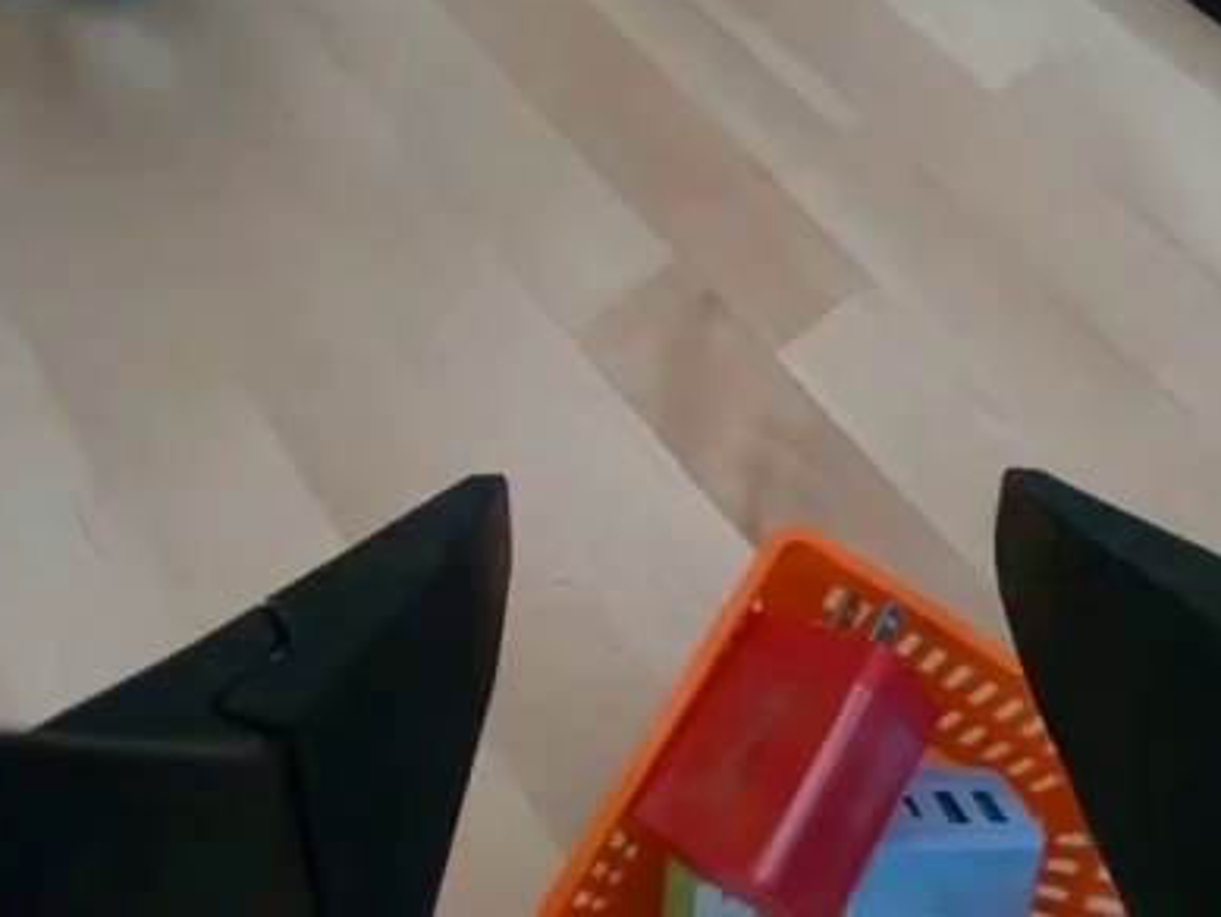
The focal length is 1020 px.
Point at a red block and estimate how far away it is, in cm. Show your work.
Position in the image: (792, 755)
Endpoints: (688, 711), (890, 814)
Apparent size = √((890 − 688)² + (814 − 711)²) = 227 px
Actual size ≈ 4.9 cm
Depth = focal length × actual size ÷ apparent size = 1020 × 4.9 ÷ 227 = 22.0 cm
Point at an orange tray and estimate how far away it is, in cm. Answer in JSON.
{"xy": [808, 582], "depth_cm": 25.5}
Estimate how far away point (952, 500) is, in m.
0.313
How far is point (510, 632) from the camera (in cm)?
29.1
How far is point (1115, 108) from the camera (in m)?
0.384
